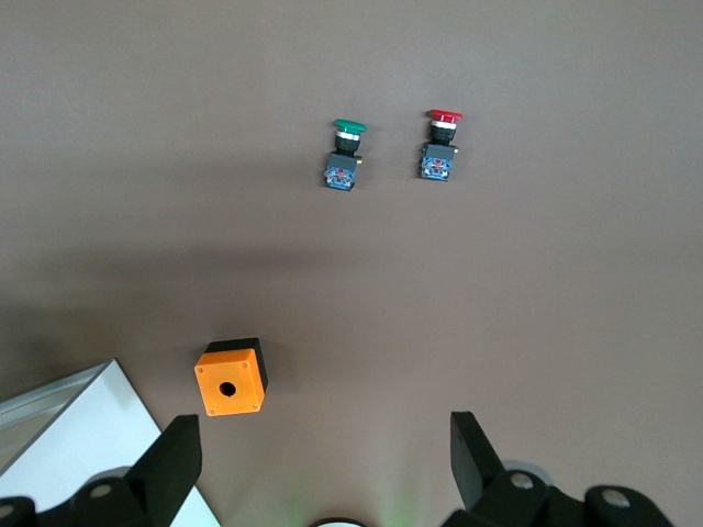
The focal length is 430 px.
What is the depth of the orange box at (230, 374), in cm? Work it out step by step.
Actual size ~ 9.8 cm
Endpoints: (227, 340), (235, 413)
Size in pixels = sqrt((235 - 227)**2 + (413 - 340)**2) = 73 px
Depth = focal length * actual size / size in pixels = 430 * 9.8 / 73 = 57.7 cm
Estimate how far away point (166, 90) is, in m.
0.497
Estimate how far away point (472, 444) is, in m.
0.124
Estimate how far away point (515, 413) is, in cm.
63.7
